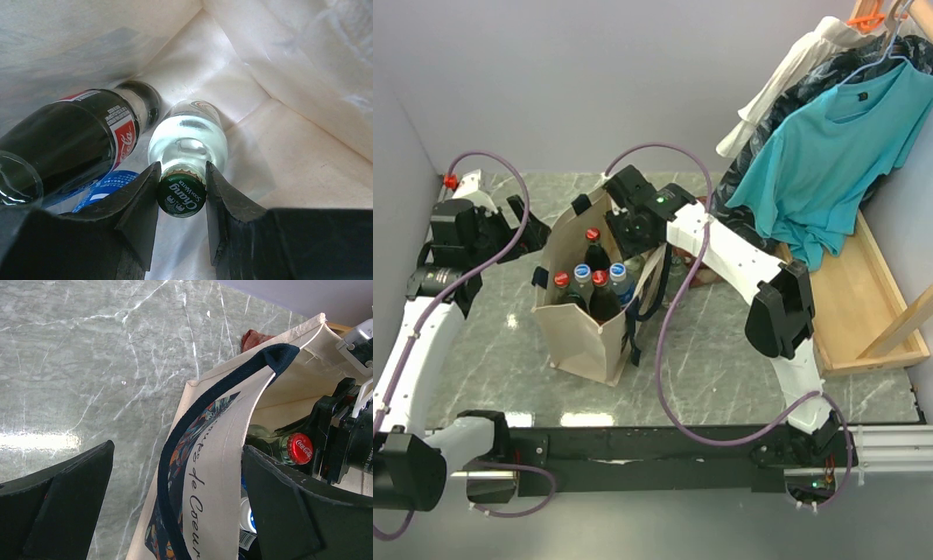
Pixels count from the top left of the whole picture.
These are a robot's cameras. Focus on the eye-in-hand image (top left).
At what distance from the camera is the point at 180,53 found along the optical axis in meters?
0.255

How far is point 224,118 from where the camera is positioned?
276 millimetres

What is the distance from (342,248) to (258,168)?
133mm

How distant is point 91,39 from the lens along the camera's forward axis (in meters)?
0.124

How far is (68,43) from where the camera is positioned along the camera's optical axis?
0.382 feet

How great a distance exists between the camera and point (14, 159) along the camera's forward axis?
0.299 ft

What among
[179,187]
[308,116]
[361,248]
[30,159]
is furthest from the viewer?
[308,116]

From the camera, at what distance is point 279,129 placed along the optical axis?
0.623 feet

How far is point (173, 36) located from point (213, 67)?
5.4 cm

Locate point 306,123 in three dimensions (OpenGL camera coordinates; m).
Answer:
(0.081, 0.010, -0.161)

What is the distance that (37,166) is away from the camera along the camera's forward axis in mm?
96

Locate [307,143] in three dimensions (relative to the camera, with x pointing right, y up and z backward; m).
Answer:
(0.072, -0.003, -0.140)

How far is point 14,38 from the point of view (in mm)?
94

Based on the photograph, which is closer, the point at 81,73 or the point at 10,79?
the point at 10,79

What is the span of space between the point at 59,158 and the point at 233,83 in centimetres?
20.4

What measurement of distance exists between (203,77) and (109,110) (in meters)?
0.143

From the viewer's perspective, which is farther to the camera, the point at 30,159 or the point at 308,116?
the point at 308,116

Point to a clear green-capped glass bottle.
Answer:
(187, 143)
